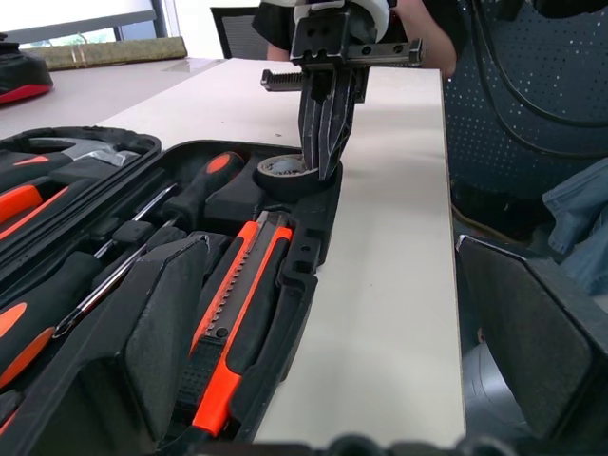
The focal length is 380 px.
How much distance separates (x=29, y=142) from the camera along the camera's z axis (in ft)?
0.992

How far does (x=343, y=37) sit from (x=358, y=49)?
1.2 centimetres

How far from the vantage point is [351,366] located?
0.511 feet

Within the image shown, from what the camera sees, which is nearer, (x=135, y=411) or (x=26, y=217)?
(x=135, y=411)

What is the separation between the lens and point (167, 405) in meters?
0.075

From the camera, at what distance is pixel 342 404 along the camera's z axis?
142mm

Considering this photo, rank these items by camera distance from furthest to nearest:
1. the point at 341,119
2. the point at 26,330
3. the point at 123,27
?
the point at 123,27 → the point at 341,119 → the point at 26,330

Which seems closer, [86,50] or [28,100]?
[28,100]

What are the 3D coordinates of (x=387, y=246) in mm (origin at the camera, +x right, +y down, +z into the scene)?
(50, 10, 225)

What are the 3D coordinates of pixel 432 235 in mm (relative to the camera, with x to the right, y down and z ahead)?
(81, 3, 235)

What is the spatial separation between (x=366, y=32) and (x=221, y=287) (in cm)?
17.4

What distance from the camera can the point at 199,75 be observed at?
1.963 ft

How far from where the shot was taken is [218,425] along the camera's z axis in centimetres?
12.6

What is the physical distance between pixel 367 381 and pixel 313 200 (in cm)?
11.7

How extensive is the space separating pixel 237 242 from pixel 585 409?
166mm

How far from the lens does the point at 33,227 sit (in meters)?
0.194

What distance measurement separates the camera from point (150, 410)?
67 millimetres

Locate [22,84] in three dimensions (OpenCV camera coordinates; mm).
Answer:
(-353, -184, 466)

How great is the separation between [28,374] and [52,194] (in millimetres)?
139

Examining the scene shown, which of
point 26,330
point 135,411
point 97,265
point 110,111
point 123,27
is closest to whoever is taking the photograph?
point 135,411

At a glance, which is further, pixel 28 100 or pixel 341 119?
pixel 28 100

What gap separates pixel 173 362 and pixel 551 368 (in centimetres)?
7.2

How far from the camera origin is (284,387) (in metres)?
0.148
